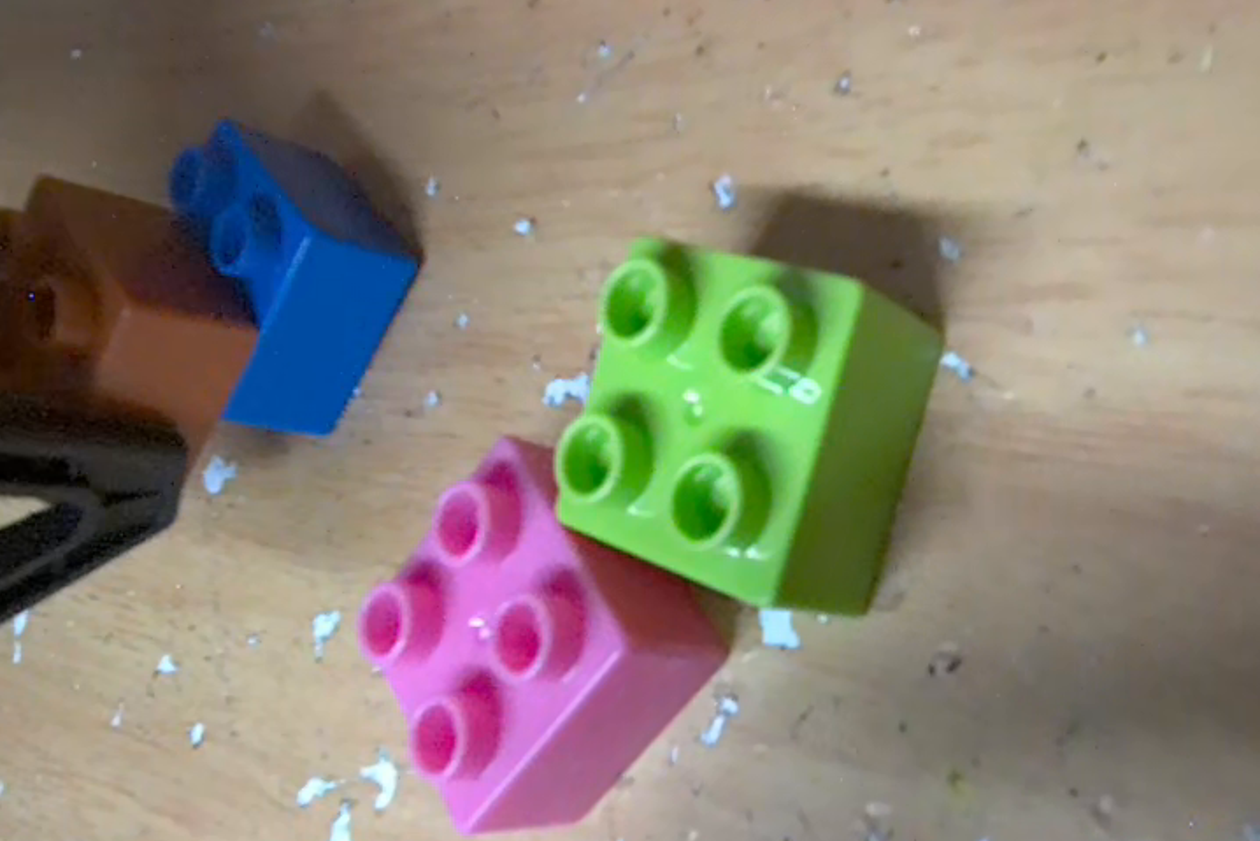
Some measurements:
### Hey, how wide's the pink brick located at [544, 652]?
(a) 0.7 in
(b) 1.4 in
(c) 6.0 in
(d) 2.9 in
b

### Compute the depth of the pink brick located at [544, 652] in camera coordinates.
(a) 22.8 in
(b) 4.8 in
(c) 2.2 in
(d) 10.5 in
b

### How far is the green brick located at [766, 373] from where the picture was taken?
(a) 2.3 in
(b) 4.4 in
b

